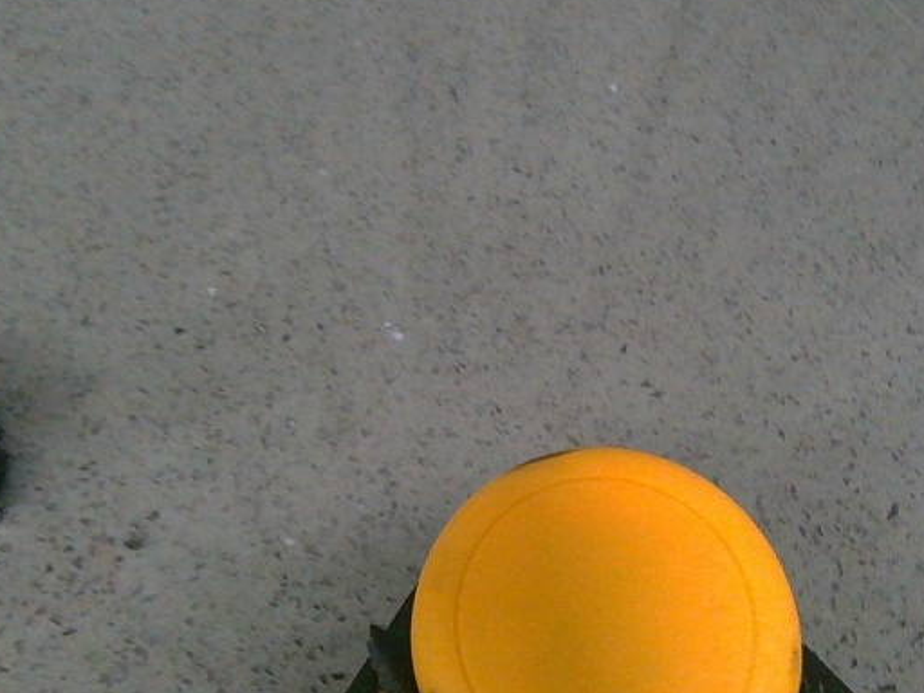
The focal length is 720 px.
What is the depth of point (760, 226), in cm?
25.3
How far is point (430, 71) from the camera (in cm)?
28.5
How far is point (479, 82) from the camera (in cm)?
28.4
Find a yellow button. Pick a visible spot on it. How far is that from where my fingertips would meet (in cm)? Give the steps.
Where the fingertips would meet: pixel (558, 568), depth ≈ 10.2 cm
Yellow button: pixel (607, 630), depth ≈ 6.7 cm
Forward = object depth - fingertip depth = 6.7 - 10.2 = -3.5 cm
Right of the fingertips ≈ 0.2 cm
Down from the fingertips ≈ -0.1 cm
Distance = √(forward² + right² + down²) = √((-3.5)² + 0.2² + (-0.1)²) = 3.5 cm
